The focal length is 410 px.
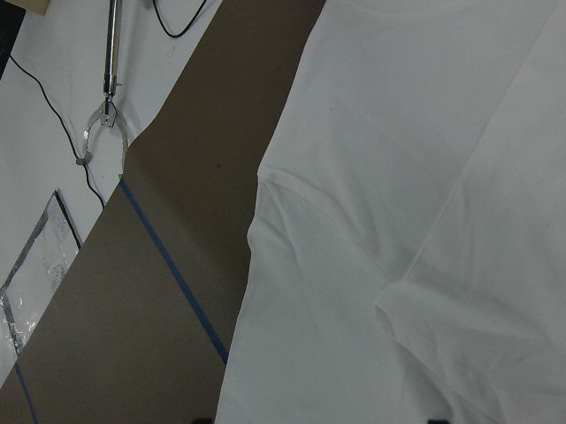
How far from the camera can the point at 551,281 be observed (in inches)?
9.44

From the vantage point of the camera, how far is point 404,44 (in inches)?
11.79

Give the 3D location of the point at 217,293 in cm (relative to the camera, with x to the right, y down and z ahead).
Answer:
(-6.6, 8.1, 40.0)

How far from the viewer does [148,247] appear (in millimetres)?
466

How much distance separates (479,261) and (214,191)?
0.249m

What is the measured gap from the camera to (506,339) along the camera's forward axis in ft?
0.828

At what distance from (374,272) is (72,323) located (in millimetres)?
449

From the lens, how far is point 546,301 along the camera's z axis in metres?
0.240

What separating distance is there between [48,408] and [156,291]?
12.20 inches

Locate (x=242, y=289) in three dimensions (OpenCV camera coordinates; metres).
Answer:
(-0.039, 0.073, 0.381)

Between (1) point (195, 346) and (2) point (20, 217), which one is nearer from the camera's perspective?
(1) point (195, 346)

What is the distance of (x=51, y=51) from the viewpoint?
2.814ft

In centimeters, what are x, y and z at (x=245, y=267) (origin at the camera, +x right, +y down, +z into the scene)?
(-3.6, 5.3, 38.1)

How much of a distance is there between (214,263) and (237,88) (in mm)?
172

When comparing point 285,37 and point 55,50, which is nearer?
point 285,37

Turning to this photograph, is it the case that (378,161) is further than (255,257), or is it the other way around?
(255,257)

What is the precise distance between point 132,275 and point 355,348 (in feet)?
0.953

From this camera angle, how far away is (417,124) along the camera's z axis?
29.1 centimetres

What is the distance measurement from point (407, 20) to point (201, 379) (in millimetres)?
370

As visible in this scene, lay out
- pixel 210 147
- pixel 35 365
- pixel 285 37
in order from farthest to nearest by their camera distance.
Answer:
pixel 35 365
pixel 210 147
pixel 285 37

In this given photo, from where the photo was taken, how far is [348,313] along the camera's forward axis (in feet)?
1.042

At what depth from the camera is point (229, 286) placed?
1.283 ft

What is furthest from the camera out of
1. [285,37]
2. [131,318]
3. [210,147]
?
[131,318]
